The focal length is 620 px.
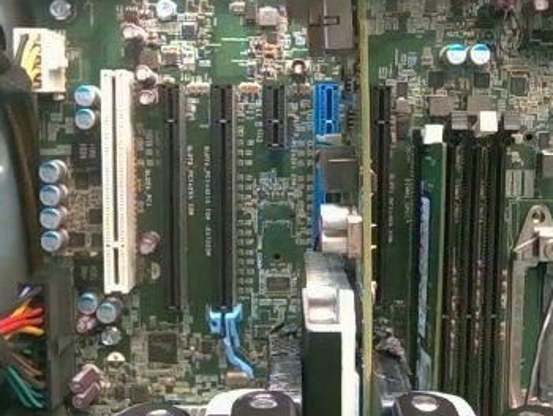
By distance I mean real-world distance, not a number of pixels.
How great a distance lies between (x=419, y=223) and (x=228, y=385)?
0.10 m

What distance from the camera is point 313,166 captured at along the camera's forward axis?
9.89 inches

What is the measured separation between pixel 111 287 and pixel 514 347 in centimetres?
16.5

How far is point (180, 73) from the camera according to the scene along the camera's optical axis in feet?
0.81

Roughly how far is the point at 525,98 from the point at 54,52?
0.608 feet

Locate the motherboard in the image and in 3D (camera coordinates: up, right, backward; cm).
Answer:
(247, 236), at (-1.1, -1.2, -25.6)

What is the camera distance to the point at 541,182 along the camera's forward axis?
0.820 ft

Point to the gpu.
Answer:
[329,385]

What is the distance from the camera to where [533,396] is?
0.26 meters

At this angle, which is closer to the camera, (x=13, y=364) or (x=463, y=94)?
(x=13, y=364)

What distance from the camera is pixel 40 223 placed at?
253 mm

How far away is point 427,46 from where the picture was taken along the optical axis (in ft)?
0.80

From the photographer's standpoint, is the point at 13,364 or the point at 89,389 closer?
the point at 13,364

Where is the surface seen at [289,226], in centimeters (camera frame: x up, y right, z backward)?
(-0.7, 0.6, -25.5)

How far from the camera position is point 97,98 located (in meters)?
0.24

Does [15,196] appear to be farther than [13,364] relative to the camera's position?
Yes

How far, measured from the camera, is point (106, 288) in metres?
0.25

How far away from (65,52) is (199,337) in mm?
127

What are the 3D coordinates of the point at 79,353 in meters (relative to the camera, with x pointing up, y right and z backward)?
(-0.059, -0.080, -0.263)
